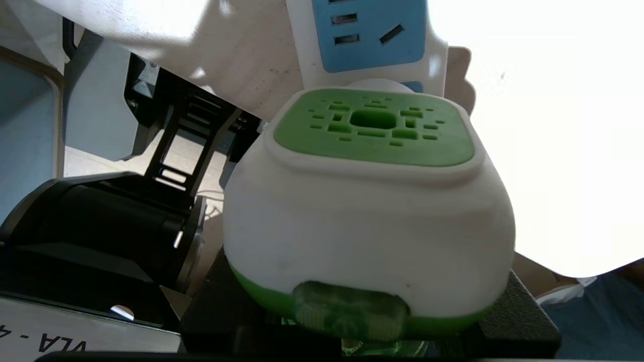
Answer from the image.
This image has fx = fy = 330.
measured depth of pixel (134, 272) (inches): 13.8
measured depth of pixel (93, 227) (inches): 14.4
measured depth of pixel (154, 259) (inches): 14.9
measured depth of pixel (97, 222) (inches): 14.6
measured depth of pixel (126, 333) (inches): 11.4
measured depth of pixel (104, 303) (inches): 11.9
pixel (85, 318) z-depth (inches): 11.3
